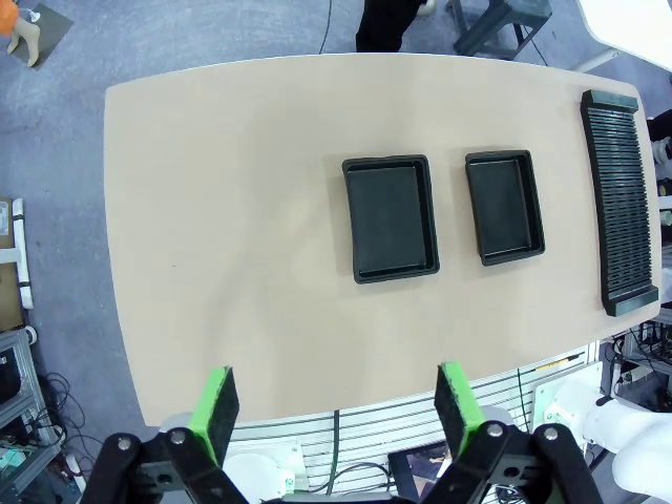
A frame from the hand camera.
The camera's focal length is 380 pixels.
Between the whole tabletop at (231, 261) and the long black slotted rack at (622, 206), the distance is 80cm.
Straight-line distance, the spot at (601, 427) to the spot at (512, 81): 77cm.
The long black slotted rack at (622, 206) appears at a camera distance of 65cm.
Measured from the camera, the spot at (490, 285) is 64cm away.
